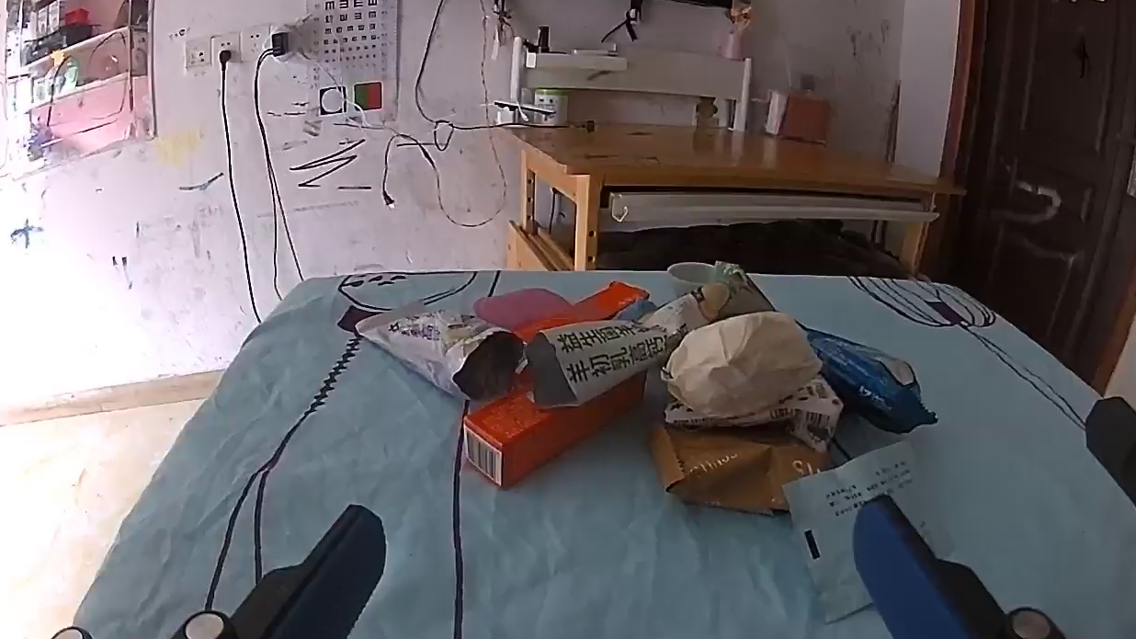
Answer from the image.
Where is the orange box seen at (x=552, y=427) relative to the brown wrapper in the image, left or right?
left
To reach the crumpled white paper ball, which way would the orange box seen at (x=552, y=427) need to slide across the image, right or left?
right
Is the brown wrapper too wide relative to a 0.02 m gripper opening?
yes
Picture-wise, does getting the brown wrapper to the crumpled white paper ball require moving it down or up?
up
